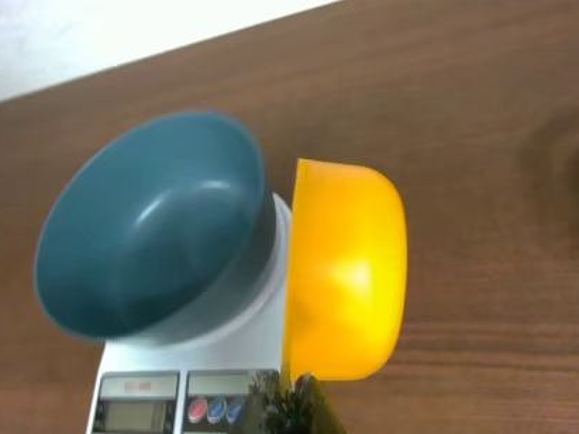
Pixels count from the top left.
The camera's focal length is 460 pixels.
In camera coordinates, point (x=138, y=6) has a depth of 555 mm.
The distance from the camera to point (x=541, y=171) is 322 mm.
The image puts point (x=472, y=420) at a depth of 253 mm.
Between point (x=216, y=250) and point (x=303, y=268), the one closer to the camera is point (x=303, y=268).
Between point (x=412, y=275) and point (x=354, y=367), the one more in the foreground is point (x=354, y=367).
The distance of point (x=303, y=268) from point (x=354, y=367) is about 28 mm.
